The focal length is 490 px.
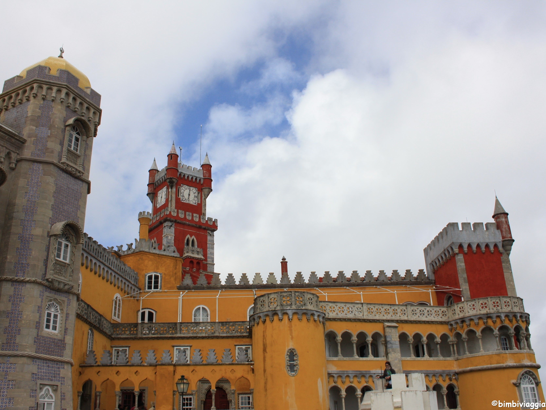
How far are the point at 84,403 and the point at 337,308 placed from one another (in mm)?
14761

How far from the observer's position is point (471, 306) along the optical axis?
29964 millimetres

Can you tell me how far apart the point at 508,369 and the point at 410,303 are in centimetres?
838

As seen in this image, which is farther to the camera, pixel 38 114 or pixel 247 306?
pixel 247 306

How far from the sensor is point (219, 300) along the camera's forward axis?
3556cm

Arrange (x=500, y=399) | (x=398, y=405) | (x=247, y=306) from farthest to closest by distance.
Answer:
(x=247, y=306), (x=500, y=399), (x=398, y=405)

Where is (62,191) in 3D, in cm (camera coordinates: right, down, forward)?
(-948, -61, 2173)

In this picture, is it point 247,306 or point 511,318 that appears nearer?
point 511,318

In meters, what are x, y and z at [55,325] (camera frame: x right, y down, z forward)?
(-9.03, 4.98, 19.98)

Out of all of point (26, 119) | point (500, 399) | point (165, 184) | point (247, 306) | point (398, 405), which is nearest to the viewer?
point (398, 405)

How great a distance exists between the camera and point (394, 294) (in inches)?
1437

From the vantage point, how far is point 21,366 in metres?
18.1

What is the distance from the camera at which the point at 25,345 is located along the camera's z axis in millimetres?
18404

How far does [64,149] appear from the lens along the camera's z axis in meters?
22.2

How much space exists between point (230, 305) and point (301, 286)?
18.1ft

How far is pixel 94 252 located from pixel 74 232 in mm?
6704

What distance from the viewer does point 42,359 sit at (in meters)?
18.8

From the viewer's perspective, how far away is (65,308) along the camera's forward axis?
20.5 m

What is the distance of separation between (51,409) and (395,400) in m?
13.1

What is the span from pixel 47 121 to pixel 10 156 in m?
2.41

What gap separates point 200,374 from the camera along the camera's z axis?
81.8 feet

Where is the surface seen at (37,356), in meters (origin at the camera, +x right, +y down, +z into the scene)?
(-9.09, 5.84, 18.60)

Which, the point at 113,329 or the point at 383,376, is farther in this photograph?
the point at 113,329
